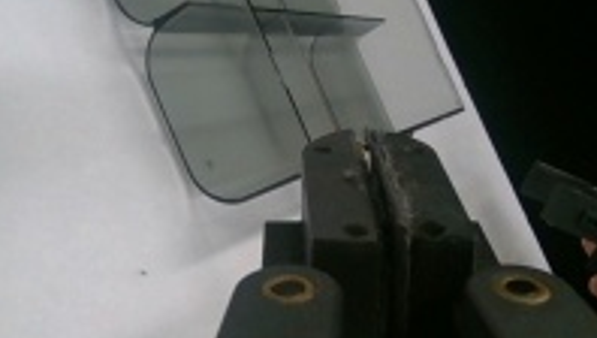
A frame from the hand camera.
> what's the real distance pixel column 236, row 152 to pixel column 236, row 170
0.5 cm.
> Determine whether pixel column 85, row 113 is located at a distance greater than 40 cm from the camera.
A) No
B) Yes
A)
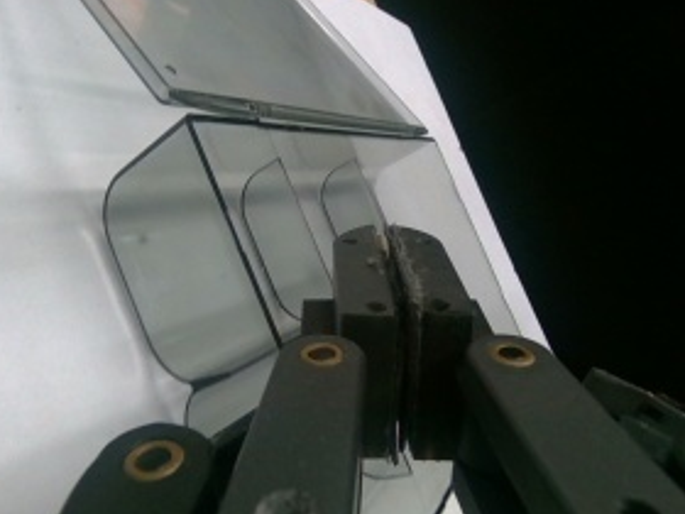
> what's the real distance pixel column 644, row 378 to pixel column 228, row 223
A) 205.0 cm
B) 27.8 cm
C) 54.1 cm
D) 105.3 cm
D)
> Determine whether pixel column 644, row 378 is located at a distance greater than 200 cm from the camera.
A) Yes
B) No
B)
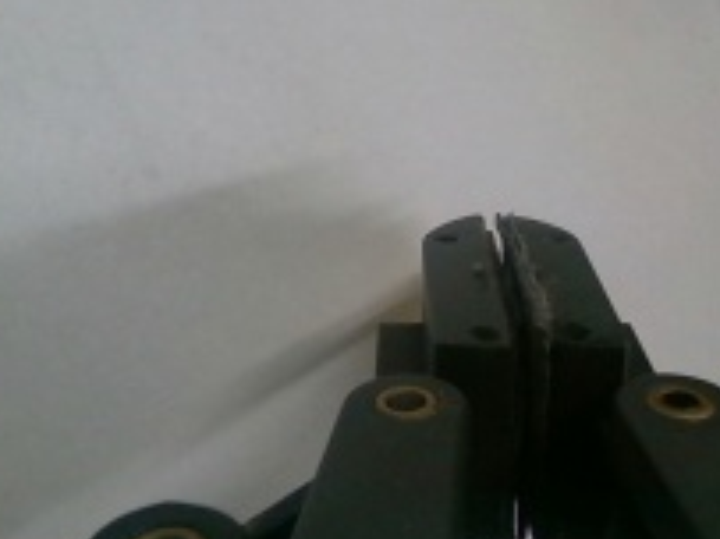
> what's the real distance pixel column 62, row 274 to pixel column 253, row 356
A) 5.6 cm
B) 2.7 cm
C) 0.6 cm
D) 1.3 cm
B)
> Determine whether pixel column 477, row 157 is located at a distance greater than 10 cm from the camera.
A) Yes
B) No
A)
